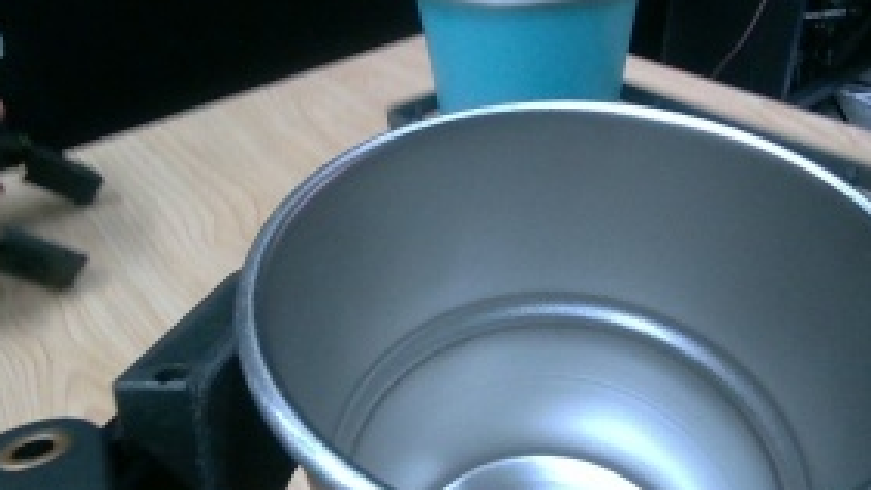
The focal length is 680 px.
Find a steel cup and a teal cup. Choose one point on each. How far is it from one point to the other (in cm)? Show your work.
Steel cup: pixel (599, 404), depth: about 13.0 cm
Teal cup: pixel (531, 17), depth: about 20.4 cm
Offset across the image: about 10.3 cm
Depth offset = 20.4 - 13.0 = 7.4 cm
Total distance = sqrt(offset across the image^2 + depth offset^2) = sqrt(10.3^2 + 7.4^2) = 12.7 cm
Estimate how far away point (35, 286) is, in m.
0.366
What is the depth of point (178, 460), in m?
0.067
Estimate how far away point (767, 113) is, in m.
0.486
